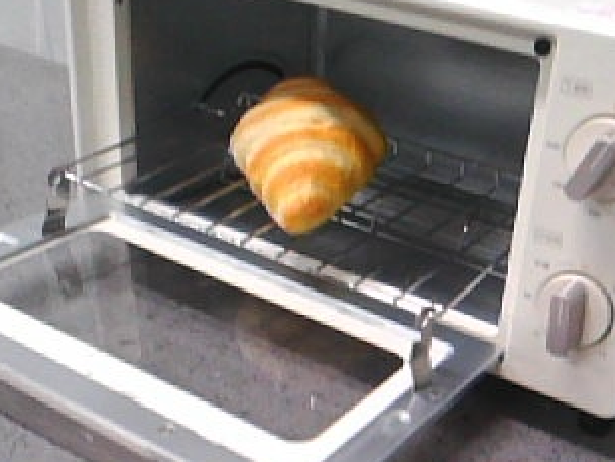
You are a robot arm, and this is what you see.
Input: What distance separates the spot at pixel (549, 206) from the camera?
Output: 44 cm from the camera.
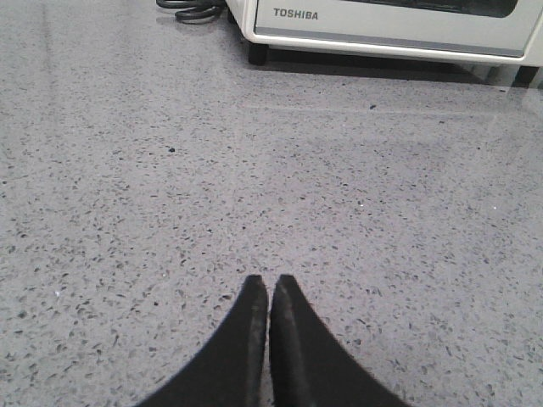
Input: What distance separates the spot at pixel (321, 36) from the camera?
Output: 37 cm from the camera.
